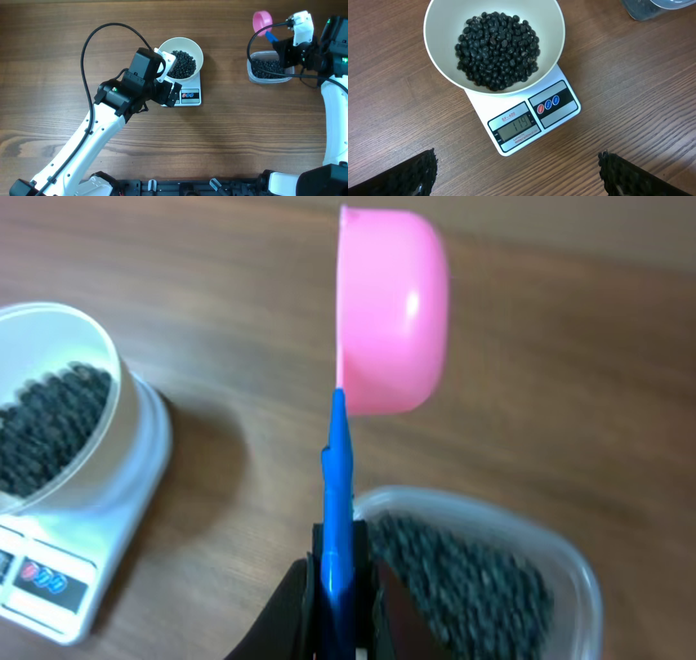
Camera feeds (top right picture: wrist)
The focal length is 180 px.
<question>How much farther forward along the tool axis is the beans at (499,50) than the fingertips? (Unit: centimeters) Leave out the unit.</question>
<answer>18.9</answer>
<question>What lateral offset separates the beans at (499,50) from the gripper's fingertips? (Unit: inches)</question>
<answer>left: 1.3</answer>
